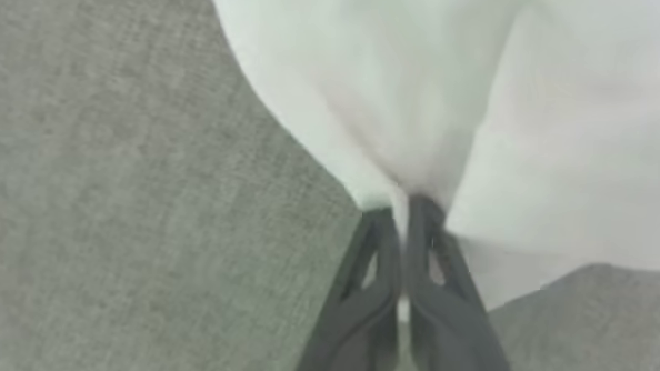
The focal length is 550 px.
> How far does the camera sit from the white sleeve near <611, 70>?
3.4 in
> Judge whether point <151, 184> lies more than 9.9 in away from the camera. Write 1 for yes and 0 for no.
0
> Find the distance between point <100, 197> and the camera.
4.6 in
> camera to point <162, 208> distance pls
4.4 in
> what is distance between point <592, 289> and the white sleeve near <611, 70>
1.6 in
